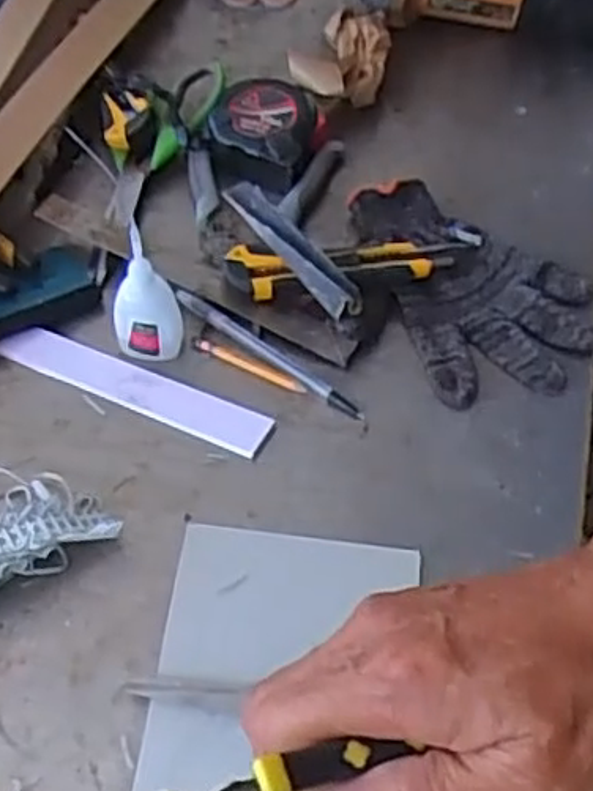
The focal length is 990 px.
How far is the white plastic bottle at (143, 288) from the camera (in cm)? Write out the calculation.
Edges: (132, 220), (132, 358)
Actual size across the line of sight ≈ 8.8 cm
Apparent size = 358 - 220 = 138 px
Depth = focal length * actual size / apparent size = 990 * 8.8 / 138 = 63.1 cm
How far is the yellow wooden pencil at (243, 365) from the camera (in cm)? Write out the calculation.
Edges: (194, 340), (306, 392)
Actual size across the line of sight ≈ 8.2 cm
Apparent size = sqrt((306 - 194)^2 + (392 - 340)^2) = 123 px
Depth = focal length * actual size / apparent size = 990 * 8.2 / 123 = 66.0 cm
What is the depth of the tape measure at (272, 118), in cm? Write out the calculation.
Edges: (213, 106), (317, 142)
Actual size across the line of sight ≈ 8.4 cm
Apparent size = sqrt((317 - 213)^2 + (142 - 106)^2) = 110 px
Depth = focal length * actual size / apparent size = 990 * 8.4 / 110 = 75.6 cm
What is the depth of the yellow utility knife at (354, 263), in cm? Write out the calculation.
Edges: (226, 254), (476, 249)
Actual size across the line of sight ≈ 17.2 cm
Apparent size = sqrt((476 - 226)^2 + (254 - 249)^2) = 250 px
Depth = focal length * actual size / apparent size = 990 * 17.2 / 250 = 68.1 cm
